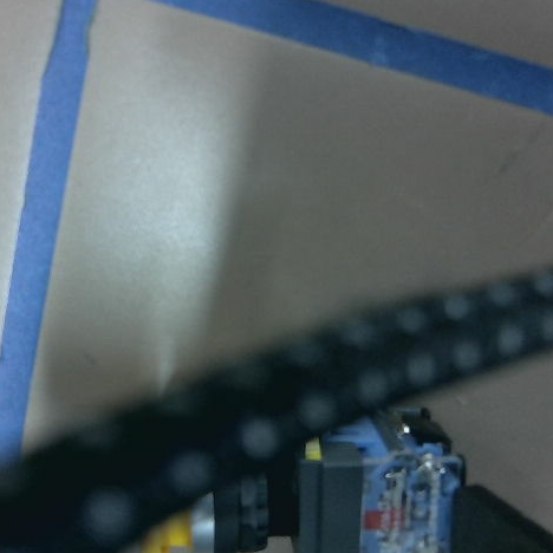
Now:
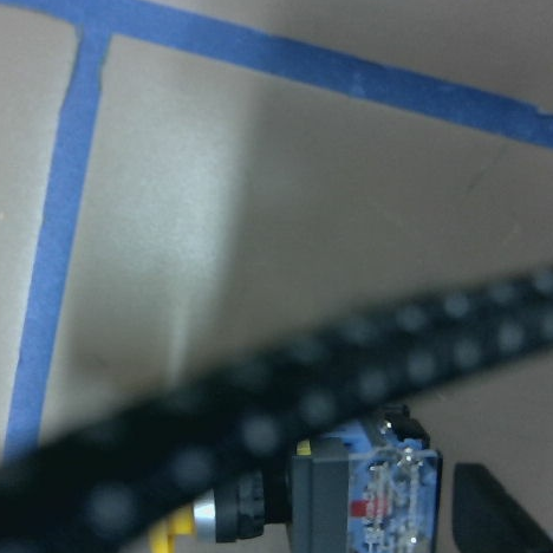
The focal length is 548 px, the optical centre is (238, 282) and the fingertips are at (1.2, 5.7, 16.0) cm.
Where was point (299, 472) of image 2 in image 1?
[307, 478]
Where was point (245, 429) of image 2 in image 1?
[243, 433]
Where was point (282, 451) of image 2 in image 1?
[286, 456]
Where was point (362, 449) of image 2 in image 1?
[377, 454]
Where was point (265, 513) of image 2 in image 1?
[269, 523]
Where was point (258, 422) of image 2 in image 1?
[257, 426]
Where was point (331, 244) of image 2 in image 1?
[345, 231]
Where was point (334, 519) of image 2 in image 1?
[345, 531]
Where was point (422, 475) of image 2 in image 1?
[443, 484]
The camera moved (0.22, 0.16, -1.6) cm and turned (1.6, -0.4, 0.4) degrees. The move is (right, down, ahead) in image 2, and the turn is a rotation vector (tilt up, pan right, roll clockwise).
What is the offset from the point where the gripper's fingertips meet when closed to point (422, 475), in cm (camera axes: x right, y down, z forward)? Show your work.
Match in image 1: (443, 484)
Lens distortion: small
Without the rotation = (443, 484) rotated by (-1.6, 0.4, -0.4) degrees = (451, 501)
Parallax in x = 451 - 422 = 29 px
Pixels from centre = 451 - 238 = 213 px
Depth = (focal length * move right - pixels from centre * move ahead) / parallax = (548 * 0.22 - 213 * (-1.6)) / 29 = (120.56 - (-340.8)) / 29 = 461.36 / 29 = 15.9 cm
Right of the camera = (x - centre x) * depth / focal length = (422 - 238) * 15.9 / 548 = 5.3 cm
Down from the camera = (y - centre y) * depth / focal length = (475 - 282) * 15.9 / 548 = 5.6 cm
Offset = (right, down, depth) - fingertips = (5.3, 5.6, 15.9) - (1.2, 5.7, 16.0) = (4.1, -0.1, -0.1) cm
Between the fingers? maybe
